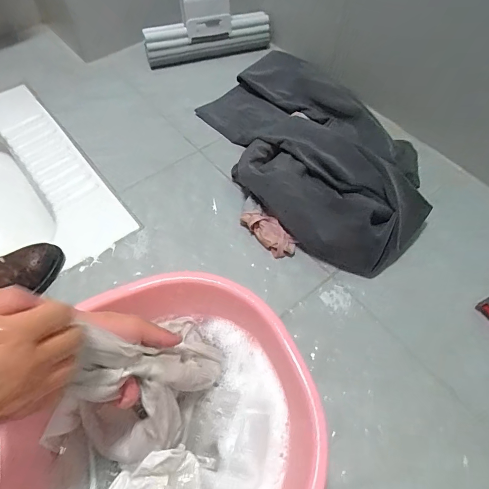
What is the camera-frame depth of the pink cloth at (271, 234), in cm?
67.4
